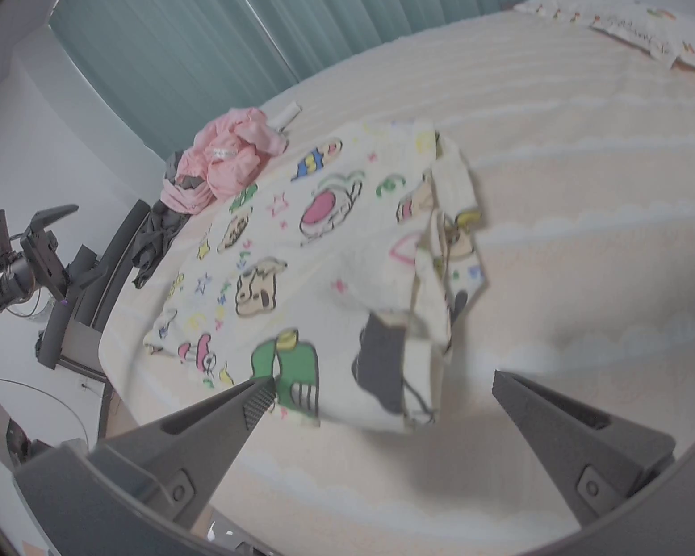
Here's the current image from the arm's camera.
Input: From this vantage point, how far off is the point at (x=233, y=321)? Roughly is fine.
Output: roughly 15 centimetres
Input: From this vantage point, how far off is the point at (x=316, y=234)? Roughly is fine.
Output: roughly 17 centimetres
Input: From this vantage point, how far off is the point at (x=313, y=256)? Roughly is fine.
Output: roughly 16 centimetres
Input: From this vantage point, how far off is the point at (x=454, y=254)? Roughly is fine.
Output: roughly 11 centimetres
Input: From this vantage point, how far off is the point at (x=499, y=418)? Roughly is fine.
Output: roughly 8 centimetres
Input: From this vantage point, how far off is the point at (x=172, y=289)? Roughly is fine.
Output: roughly 24 centimetres
